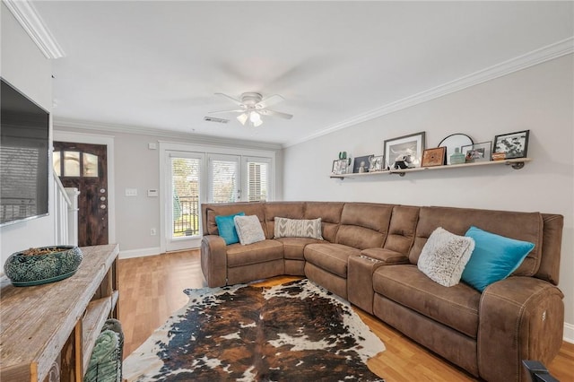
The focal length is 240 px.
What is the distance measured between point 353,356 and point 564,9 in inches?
108

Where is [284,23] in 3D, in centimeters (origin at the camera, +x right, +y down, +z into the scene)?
(-2, -118, 168)

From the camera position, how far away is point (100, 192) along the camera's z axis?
409cm

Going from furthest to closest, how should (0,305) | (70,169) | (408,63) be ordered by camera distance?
(70,169), (408,63), (0,305)

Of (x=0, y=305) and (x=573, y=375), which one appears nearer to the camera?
(x=0, y=305)

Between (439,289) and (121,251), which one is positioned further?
(121,251)

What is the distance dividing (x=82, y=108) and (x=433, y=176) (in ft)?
15.7

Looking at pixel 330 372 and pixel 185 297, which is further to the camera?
pixel 185 297

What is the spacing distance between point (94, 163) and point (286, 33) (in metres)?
4.08

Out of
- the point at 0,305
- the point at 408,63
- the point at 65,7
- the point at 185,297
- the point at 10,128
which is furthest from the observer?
the point at 185,297

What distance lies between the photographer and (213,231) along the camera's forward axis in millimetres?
3355

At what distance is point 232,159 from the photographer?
536cm

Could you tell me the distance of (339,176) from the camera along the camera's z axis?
404cm

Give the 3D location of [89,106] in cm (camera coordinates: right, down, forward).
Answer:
(-273, -117, 327)

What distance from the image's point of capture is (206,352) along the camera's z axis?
5.79ft

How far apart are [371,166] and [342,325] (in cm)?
224

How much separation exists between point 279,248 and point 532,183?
267 cm

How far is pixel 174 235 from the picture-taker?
4773 millimetres

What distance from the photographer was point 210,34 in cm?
179

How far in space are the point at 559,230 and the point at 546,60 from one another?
4.69 ft

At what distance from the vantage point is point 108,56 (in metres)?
2.05

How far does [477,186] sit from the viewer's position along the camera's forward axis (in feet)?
8.03

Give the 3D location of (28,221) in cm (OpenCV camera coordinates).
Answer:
(-178, 21, 163)
